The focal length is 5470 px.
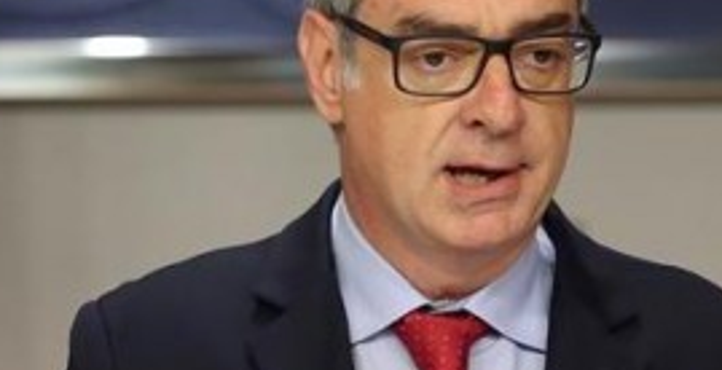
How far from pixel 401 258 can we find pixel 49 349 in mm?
4346

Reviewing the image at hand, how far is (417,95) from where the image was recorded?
418 centimetres

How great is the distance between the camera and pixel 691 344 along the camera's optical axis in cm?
452

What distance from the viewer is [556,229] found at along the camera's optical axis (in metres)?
4.61

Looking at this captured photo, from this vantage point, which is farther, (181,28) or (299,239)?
(181,28)

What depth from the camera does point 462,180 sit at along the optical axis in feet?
13.9

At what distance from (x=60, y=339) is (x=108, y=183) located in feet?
0.87

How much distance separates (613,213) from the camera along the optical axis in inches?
344

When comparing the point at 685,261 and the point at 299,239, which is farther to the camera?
the point at 685,261

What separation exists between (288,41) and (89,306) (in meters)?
4.12

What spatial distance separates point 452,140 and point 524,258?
0.35m

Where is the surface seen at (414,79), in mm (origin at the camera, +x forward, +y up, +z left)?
(4197, 81, -41)

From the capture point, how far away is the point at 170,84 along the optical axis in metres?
8.66

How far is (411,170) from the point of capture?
4.25 m

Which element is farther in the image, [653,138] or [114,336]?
[653,138]

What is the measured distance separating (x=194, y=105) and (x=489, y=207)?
4.52 m

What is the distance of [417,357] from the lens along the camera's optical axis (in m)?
4.46

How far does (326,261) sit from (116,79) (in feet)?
13.6

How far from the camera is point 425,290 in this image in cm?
446

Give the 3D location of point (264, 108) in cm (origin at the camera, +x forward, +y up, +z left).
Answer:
(871, 12, 15)

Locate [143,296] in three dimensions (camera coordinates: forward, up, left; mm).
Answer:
(4554, -93, 181)
